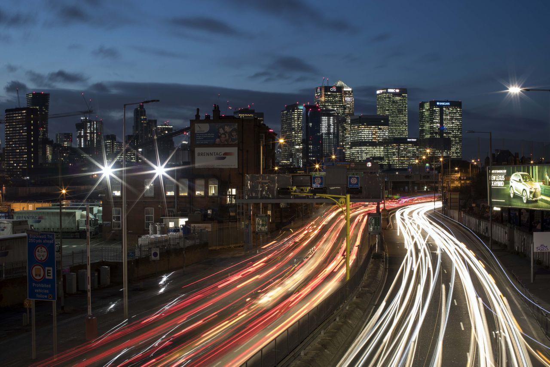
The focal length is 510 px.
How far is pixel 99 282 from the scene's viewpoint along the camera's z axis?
32.9 meters

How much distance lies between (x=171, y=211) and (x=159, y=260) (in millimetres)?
28322

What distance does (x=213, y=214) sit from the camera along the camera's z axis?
65812 millimetres

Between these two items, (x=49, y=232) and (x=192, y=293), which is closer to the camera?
(x=49, y=232)

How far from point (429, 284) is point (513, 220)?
35.2m

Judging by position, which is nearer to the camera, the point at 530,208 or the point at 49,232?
the point at 49,232

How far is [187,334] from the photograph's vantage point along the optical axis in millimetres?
21188

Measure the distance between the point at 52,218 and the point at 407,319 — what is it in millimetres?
57761

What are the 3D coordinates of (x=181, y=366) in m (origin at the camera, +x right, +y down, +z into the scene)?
(-3.07, 6.02, 16.84)

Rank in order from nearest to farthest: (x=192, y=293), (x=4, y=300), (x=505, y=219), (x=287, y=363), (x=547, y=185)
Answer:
(x=287, y=363)
(x=4, y=300)
(x=192, y=293)
(x=547, y=185)
(x=505, y=219)

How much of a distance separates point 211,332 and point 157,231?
108ft

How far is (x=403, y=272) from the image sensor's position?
1489 inches

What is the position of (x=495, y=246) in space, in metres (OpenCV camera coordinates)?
(21.75, 6.23, 50.34)

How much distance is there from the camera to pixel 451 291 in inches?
1203

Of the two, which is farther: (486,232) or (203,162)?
(203,162)

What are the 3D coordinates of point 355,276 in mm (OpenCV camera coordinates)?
(4572, 5215, 28828)

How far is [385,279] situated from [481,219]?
3124 centimetres

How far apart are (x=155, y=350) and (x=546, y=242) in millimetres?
24495

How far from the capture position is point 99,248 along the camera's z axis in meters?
35.3

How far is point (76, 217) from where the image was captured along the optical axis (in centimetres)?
6956

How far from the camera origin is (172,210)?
66250mm

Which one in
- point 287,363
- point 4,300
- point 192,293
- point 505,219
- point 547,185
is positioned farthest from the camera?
point 505,219

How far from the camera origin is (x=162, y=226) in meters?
53.0
